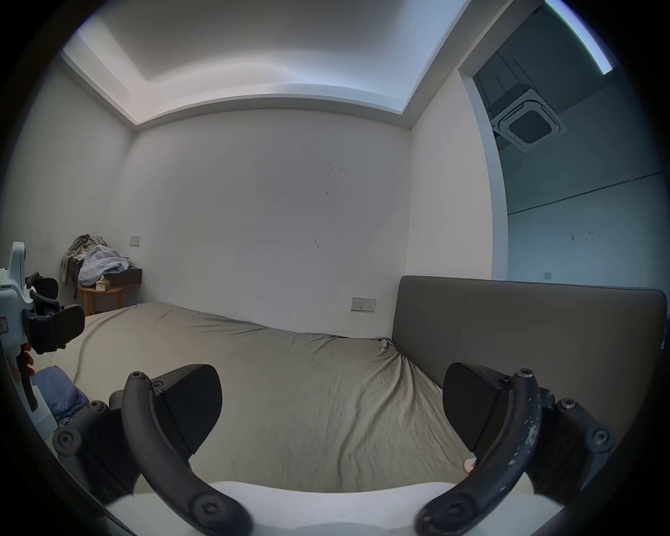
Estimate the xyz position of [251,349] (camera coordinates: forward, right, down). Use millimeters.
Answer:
(928, -444, 424)

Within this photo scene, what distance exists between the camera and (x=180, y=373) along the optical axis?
5.8 centimetres

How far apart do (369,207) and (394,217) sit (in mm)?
210

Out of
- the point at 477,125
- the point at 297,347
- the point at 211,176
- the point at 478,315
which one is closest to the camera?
the point at 478,315

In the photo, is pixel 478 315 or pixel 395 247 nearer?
pixel 478 315

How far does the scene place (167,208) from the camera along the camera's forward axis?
1.271 m

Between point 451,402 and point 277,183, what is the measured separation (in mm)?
1554

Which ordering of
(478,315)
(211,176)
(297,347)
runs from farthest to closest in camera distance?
(211,176), (297,347), (478,315)

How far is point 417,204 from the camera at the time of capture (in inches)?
52.37

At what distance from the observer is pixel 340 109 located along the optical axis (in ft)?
4.461

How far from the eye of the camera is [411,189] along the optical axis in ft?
4.727

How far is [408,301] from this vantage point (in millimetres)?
1185

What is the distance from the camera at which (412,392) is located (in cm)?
68.5

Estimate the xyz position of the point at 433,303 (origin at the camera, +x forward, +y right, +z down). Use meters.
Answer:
(0.889, 0.486, 0.173)

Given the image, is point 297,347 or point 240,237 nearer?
point 297,347

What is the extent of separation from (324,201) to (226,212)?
752mm

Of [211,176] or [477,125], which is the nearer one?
[477,125]

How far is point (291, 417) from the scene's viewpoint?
49.4 cm

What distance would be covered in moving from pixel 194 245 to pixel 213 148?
2.876 feet

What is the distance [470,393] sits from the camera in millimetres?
60

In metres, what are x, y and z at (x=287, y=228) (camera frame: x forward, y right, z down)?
(1.369, -0.340, -0.285)

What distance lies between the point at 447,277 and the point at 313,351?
80.4cm

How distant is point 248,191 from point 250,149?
1.271 feet
